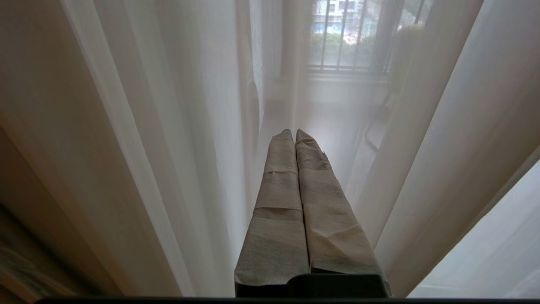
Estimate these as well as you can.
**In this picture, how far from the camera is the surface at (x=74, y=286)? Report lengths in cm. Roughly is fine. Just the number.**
69

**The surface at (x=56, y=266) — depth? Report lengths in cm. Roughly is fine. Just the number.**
65

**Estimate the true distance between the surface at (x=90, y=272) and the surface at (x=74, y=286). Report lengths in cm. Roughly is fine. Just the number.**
4

